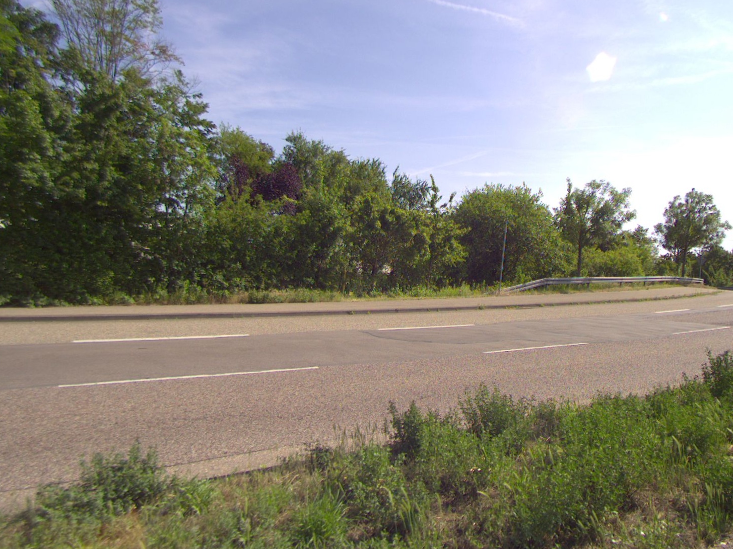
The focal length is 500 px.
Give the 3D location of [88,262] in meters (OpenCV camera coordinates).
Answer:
(-8.03, -0.34, 15.00)

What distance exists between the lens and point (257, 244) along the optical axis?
61.9ft

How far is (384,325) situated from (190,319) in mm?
4563

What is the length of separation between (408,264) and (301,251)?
353 inches

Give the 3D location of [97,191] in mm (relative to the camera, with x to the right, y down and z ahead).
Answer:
(-7483, -2235, 14446)

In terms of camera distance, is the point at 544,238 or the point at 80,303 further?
the point at 544,238

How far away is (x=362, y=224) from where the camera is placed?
20.3 meters

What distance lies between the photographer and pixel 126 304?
558 inches

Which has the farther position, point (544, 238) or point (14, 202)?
point (544, 238)

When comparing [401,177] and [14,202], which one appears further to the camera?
[401,177]

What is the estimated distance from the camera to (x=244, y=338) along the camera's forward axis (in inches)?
356

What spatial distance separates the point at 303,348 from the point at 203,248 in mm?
10214

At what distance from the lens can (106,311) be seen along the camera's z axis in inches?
487

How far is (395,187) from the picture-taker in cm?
4075

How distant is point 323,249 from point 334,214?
1367 millimetres

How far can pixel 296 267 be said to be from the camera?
61.8ft

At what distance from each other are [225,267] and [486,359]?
1178cm

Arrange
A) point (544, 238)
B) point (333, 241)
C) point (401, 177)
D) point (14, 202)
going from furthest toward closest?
point (401, 177) > point (544, 238) > point (333, 241) > point (14, 202)

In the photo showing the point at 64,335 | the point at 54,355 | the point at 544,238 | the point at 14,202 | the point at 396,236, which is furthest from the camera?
the point at 544,238

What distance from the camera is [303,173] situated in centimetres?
3516

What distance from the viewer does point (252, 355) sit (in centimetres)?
749

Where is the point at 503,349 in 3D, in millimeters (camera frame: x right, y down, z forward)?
(2392, 1260, 8498)

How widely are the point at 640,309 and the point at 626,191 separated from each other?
12896mm
